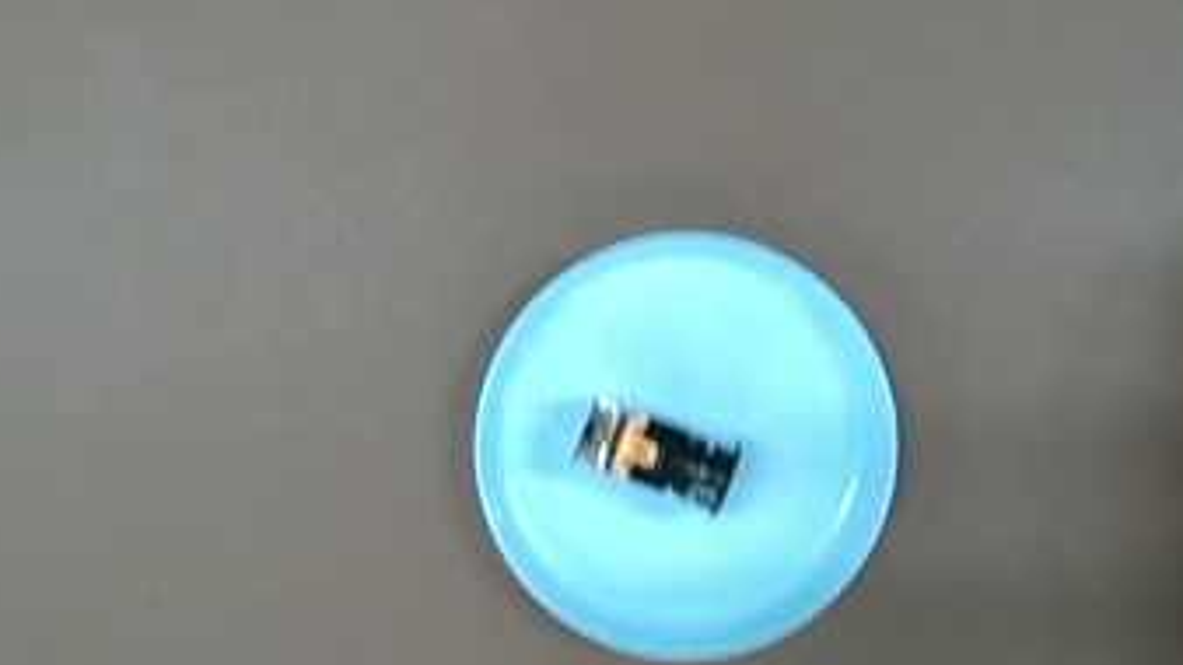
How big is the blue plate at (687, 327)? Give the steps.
Physical span: about 18.9 cm
Edge pixels: (687, 232), (687, 659)
Apparent span = 659 - 232 = 427 px
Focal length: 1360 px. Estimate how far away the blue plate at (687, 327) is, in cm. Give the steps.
Depth = focal length * physical span / apparent span = 1360 * 18.9 / 427 = 60.2 cm
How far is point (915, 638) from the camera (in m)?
0.617
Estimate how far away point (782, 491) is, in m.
0.606
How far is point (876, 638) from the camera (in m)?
0.617
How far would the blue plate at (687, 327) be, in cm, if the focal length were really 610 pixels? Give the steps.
Depth = focal length * physical span / apparent span = 610 * 18.9 / 427 = 27.0 cm
